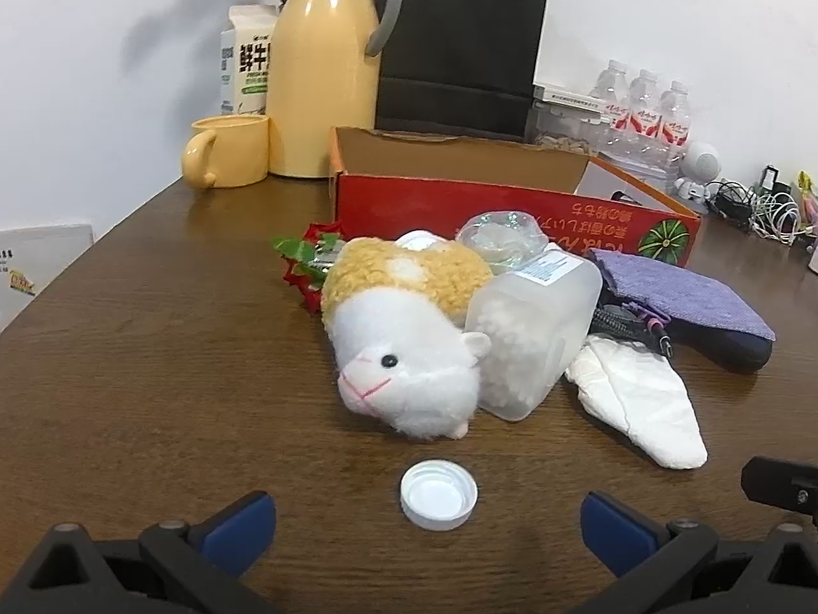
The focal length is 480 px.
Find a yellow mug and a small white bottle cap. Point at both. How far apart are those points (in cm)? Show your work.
Yellow mug: pixel (225, 155), depth ~ 47.0 cm
Small white bottle cap: pixel (437, 491), depth ~ 18.5 cm
Difference in the image plane ~ 37.4 cm
Depth difference = 47.0 - 18.5 = 28.5 cm
Distance = sqrt(difference in the image plane**2 + depth difference**2) = sqrt(37.4**2 + 28.5**2) = 47.0 cm
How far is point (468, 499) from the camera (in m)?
0.185
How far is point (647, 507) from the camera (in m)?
0.199
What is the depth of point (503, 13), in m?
0.534
